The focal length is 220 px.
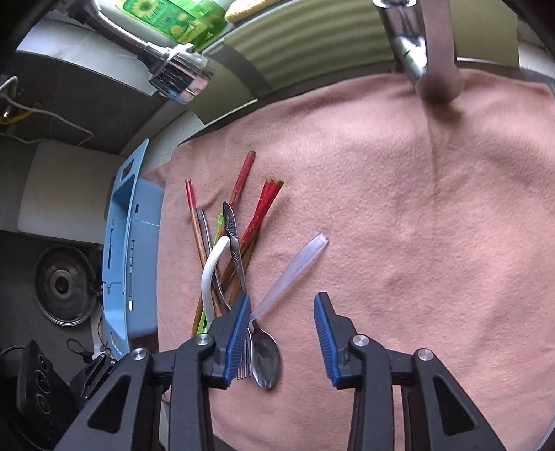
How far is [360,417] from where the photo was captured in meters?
0.039

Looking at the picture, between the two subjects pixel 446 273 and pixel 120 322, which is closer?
pixel 446 273

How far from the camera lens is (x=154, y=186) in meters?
0.314

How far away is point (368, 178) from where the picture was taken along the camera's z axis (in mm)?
143

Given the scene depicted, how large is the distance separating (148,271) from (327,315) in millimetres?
295

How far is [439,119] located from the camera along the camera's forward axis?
115 mm

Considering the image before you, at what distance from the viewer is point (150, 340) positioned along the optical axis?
0.298 m

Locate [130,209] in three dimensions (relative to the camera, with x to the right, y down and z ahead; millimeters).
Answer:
(-213, -27, 267)

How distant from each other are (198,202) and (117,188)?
0.261m

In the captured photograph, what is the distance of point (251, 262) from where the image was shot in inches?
7.38

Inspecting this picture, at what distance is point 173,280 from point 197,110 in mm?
258

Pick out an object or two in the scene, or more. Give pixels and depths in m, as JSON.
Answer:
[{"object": "metal spoon", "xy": [266, 358], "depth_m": 0.158}]

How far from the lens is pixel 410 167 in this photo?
12.7 centimetres

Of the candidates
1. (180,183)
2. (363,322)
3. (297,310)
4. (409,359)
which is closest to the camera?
(409,359)

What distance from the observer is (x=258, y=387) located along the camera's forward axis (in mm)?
159

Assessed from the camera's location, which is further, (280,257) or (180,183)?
(180,183)

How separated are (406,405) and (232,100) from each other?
35.6 cm

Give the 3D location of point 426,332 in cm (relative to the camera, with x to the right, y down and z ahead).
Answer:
(9.3, 6.5, 10.2)
